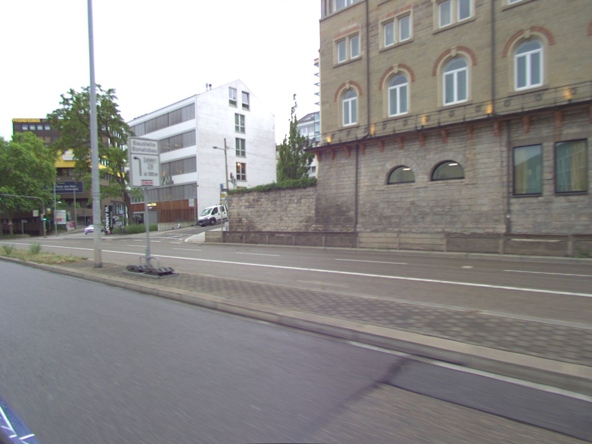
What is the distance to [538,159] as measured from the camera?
16906 millimetres

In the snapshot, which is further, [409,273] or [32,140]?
[32,140]

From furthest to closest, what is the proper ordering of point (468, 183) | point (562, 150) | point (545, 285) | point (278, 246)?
point (278, 246)
point (468, 183)
point (562, 150)
point (545, 285)

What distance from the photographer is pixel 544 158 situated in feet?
54.6

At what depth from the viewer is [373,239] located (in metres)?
17.9

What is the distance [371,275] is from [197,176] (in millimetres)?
40025

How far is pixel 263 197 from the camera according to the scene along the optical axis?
92.9 feet

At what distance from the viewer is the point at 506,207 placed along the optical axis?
17582mm

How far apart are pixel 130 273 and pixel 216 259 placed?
449 centimetres

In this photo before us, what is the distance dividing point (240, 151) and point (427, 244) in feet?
129

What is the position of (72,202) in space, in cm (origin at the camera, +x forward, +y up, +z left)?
(7684, 398, 4698)

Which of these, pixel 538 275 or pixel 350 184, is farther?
pixel 350 184

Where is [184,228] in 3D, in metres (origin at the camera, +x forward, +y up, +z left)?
(39.56, -0.70, 12.00)

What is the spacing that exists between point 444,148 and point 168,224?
3310cm

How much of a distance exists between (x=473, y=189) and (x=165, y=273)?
15.4 metres

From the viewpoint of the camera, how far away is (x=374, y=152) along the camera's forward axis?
72.1ft

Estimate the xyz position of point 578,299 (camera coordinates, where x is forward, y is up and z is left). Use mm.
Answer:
(6482, -1298, -4895)

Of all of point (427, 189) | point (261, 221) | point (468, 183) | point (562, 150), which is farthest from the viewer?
point (261, 221)

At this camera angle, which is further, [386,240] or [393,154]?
[393,154]

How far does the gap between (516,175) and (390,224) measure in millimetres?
6500

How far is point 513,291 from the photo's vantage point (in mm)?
7177

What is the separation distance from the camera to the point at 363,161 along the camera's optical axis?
2245 centimetres

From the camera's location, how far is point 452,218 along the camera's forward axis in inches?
747
